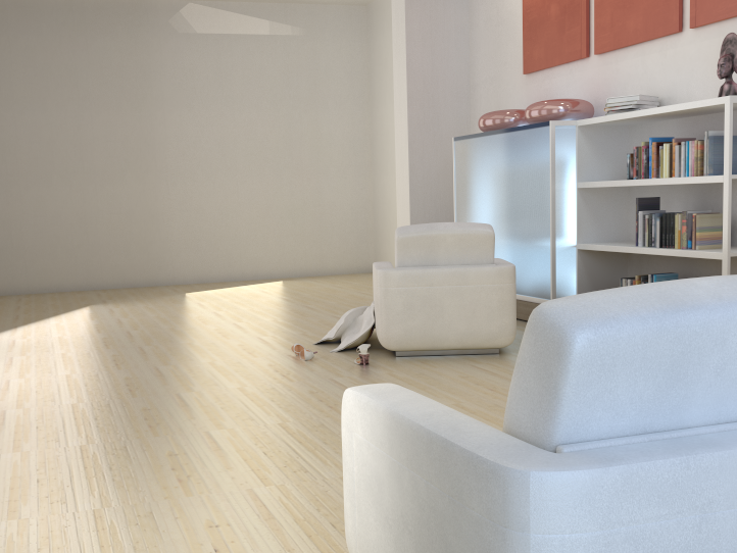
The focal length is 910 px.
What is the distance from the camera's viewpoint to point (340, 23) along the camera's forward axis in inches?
478

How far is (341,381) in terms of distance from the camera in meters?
5.16

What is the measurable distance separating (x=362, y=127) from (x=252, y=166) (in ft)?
5.35

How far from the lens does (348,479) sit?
2316 millimetres

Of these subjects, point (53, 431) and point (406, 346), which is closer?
point (53, 431)

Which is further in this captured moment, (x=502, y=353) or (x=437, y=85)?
(x=437, y=85)

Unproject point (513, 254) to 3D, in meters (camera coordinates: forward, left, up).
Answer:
(7.51, -1.19, 0.18)

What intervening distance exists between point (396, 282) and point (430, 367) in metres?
0.61

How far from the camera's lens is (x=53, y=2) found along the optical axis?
35.6ft

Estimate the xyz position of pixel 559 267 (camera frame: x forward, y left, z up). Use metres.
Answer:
(7.01, -1.46, 0.06)

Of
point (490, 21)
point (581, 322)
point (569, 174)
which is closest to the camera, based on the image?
point (581, 322)

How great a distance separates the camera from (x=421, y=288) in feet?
18.9

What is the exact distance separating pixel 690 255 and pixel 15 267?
8.11 m

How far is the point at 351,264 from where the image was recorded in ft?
40.8

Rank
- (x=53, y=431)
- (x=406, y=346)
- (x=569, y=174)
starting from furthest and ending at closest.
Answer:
(x=569, y=174)
(x=406, y=346)
(x=53, y=431)

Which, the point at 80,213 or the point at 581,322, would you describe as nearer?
the point at 581,322

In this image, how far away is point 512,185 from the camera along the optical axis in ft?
24.5

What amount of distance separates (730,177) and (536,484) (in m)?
4.50

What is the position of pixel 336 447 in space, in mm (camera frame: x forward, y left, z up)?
(3782, 135, -719)

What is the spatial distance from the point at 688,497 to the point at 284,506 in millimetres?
1722

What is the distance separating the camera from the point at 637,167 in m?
6.42

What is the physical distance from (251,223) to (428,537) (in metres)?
10.3

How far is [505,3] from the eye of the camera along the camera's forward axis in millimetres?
8761
